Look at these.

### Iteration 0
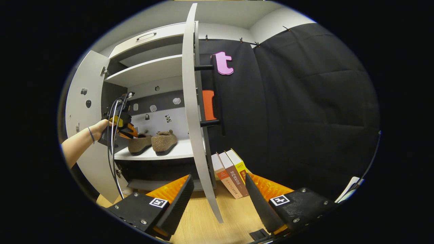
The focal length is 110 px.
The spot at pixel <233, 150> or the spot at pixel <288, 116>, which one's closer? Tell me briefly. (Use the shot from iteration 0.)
I'd say the spot at pixel <288, 116>.


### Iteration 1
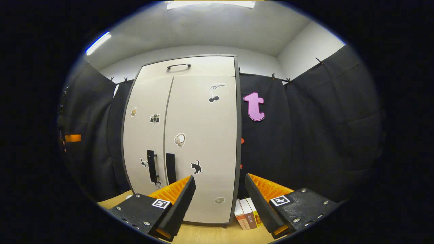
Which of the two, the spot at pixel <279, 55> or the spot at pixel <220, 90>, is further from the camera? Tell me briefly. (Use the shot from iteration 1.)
The spot at pixel <279, 55> is deeper.

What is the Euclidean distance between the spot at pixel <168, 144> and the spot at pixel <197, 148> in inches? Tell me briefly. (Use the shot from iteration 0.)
I'd say 14.0 inches.

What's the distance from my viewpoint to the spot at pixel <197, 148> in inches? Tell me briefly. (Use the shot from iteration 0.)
About 5.2 inches.

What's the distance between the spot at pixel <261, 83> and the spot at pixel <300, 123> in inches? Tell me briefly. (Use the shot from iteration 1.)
Close to 26.3 inches.

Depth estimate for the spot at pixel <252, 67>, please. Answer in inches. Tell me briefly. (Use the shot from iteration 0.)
About 36.6 inches.

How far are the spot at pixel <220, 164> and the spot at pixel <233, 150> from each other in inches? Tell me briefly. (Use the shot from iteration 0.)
It's about 19.7 inches.

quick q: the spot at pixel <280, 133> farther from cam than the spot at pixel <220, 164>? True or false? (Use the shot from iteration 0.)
true

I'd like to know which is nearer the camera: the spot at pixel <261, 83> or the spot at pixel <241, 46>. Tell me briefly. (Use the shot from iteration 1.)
The spot at pixel <261, 83>.

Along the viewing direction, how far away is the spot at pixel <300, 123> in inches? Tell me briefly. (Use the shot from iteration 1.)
About 32.2 inches from the camera.

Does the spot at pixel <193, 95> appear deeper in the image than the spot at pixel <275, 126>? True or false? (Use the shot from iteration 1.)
false

